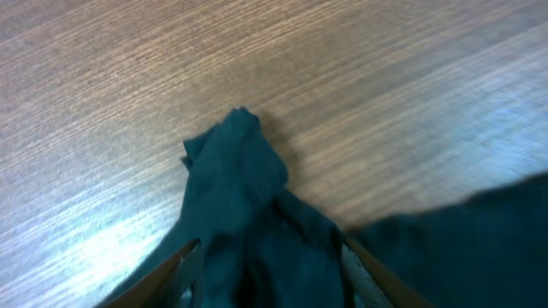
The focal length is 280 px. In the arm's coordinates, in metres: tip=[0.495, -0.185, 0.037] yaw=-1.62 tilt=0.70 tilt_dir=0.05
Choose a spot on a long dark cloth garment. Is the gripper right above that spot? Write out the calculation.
Long dark cloth garment: at (465, 251)
Spot straight below the gripper: (279, 244)
Offset right in the image ≈ 0.087 m
Offset up in the image ≈ -0.003 m
Image right, in the arm's axes = (cos(yaw), sin(yaw)) = (cos(-1.62), sin(-1.62)) = (-0.049, -0.999)
Image up, in the arm's axes = (-sin(yaw), cos(yaw)) = (0.999, -0.049)
Move = offset right · image right + offset up · image up = 0.087 · (-0.049, -0.999) + (-0.003) · (0.999, -0.049) = (-0.007, -0.087) m
Target = tip + move = (0.495, -0.185) + (-0.007, -0.087) = (0.488, -0.272) m
Distance to move = √((-0.007)² + (-0.087)²) = 0.087 m
Lined up (within 0.02 m)? 0.087 ≥ 0.02, so no
